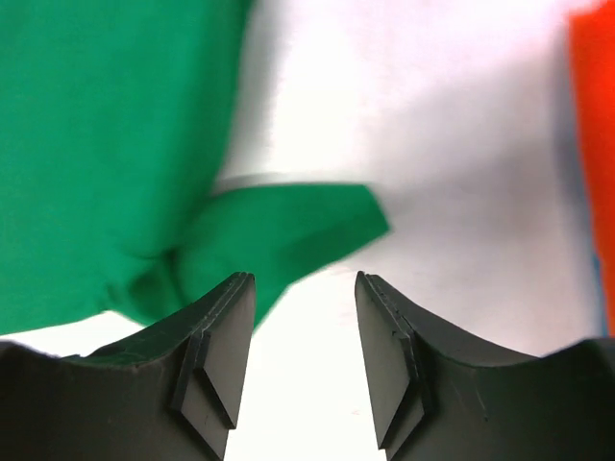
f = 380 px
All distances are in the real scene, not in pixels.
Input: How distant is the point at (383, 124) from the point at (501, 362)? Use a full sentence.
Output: Between the point at (501, 362) and the point at (383, 124), the distance is 0.14 m.
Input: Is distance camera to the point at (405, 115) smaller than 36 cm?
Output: yep
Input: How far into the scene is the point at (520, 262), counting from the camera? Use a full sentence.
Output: Along the camera's viewing axis, the point at (520, 262) is 0.19 m out.
